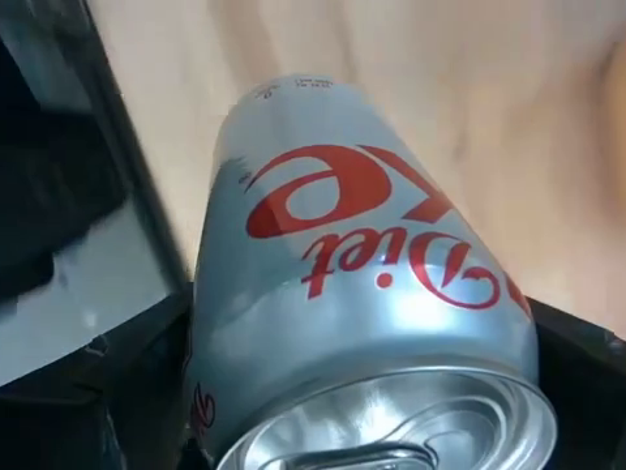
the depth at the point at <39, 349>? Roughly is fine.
around 12 in
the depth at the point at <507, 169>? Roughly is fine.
around 9 in
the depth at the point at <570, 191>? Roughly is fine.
around 9 in
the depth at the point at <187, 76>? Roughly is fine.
around 9 in
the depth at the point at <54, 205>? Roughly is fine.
around 10 in
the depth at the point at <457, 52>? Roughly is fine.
around 9 in
